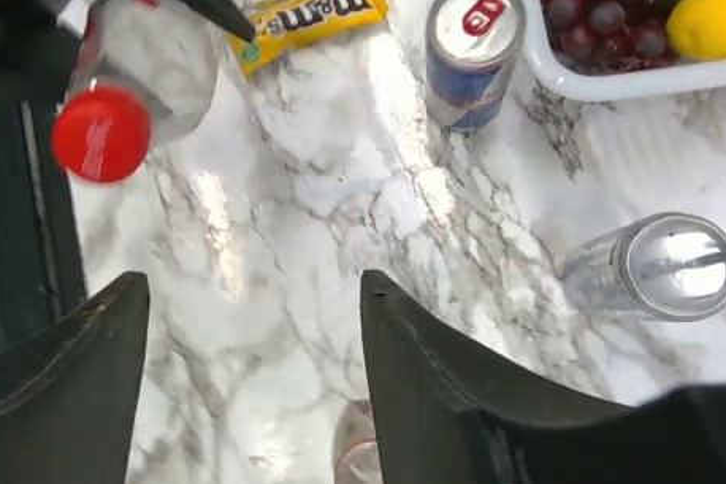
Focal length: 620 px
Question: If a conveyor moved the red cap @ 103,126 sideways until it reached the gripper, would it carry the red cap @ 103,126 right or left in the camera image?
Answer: right

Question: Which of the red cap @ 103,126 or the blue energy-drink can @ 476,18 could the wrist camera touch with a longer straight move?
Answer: the blue energy-drink can

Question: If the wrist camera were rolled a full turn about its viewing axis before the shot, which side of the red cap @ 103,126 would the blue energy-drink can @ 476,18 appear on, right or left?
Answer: right

